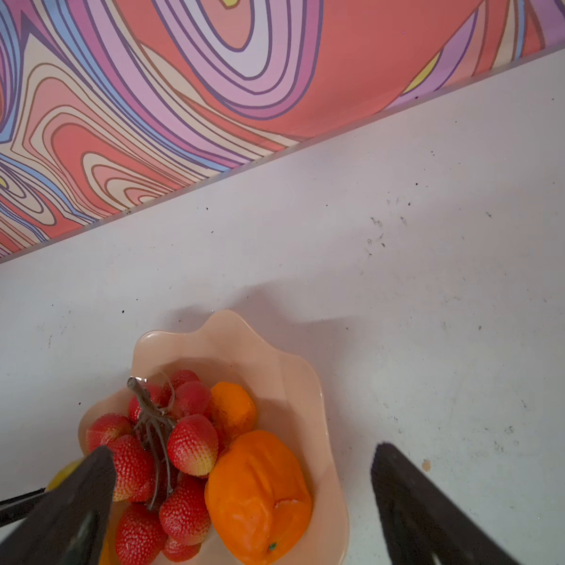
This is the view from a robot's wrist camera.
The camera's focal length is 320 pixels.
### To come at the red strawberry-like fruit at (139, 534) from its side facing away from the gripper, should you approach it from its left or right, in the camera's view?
left

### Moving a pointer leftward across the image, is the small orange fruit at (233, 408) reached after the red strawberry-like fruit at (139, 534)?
no

